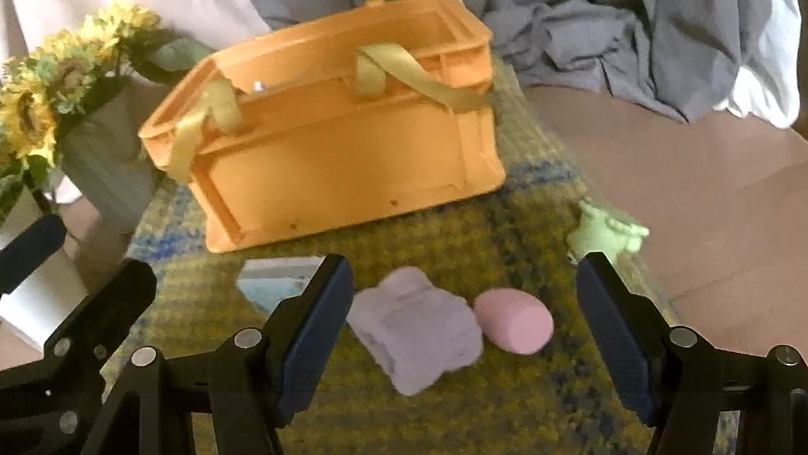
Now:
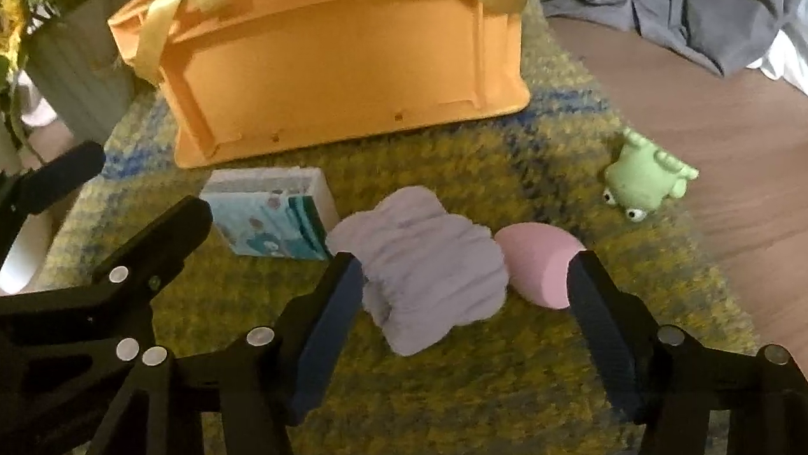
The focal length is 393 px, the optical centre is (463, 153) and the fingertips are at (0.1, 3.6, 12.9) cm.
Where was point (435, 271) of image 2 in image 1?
[426, 331]
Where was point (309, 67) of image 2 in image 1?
[315, 168]
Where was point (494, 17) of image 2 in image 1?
[465, 114]
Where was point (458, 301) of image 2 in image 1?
[446, 353]
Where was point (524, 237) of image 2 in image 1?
[499, 299]
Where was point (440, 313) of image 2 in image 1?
[433, 362]
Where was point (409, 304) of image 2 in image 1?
[409, 357]
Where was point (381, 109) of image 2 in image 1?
[379, 198]
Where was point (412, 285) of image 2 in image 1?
[410, 343]
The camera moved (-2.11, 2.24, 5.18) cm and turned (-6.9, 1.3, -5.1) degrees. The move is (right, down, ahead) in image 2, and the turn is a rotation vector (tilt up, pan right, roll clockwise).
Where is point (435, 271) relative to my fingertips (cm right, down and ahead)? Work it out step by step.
In image 1: (426, 331)
Lens distortion: too large to triangulate
Depth by eye ≈ 14.5 cm
Right of the camera ≈ -1.1 cm
Down from the camera ≈ 4.5 cm
From the fingertips = (right, down, depth) - fingertips = (-1.1, 4.5, 14.5) - (0.1, 3.6, 12.9) = (-1.2, 0.9, 1.6) cm
If I closed now, would that point be between the fingertips? maybe
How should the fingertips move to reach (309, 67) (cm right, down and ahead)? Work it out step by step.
In image 1: (315, 168)
Lens distortion: too large to triangulate
Depth by eye ≈ 24.1 cm
Right of the camera ≈ -10.1 cm
Down from the camera ≈ -5.7 cm
From the fingertips = (right, down, depth) - fingertips = (-10.1, -5.7, 24.1) - (0.1, 3.6, 12.9) = (-10.2, -9.3, 11.2) cm
If I closed now, would that point be between the fingertips? no
